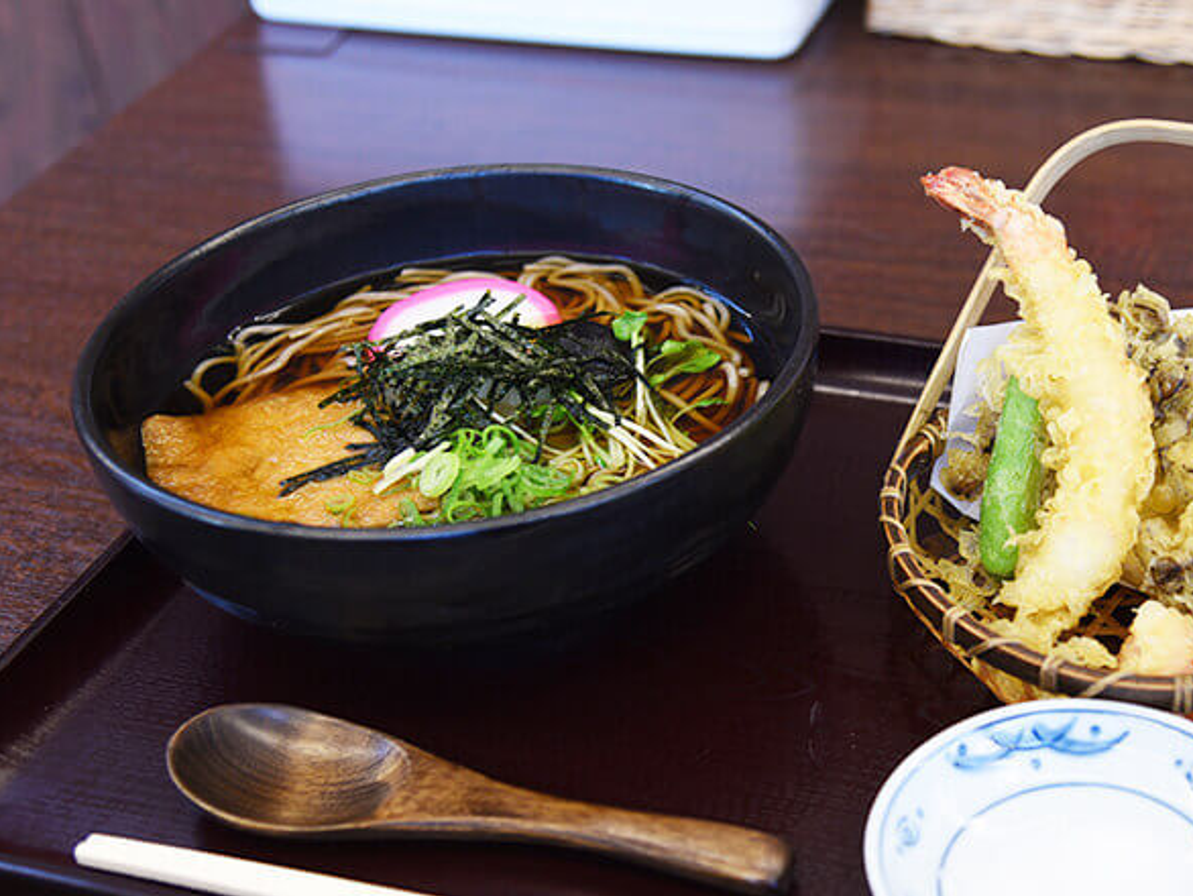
Operator: Is the wooden spoon out past 0.9m from the camera?
Robot: nope
Operator: Measure how far the point at (829, 673) and the wooden spoon near (428, 797) are from each other. Tell me briefly.
Robot: 0.118m
Operator: Check which of the point at (208, 823) and the point at (856, 485) is farther from the camera. Answer in a sentence.
Robot: I'd go with the point at (856, 485).
Operator: Need depth of the point at (408, 632) from the camera. Tell me briefly.
Robot: Roughly 0.549m.
Operator: Tell me if the point at (829, 673) is nearer to the camera than 0.4m.
Robot: nope
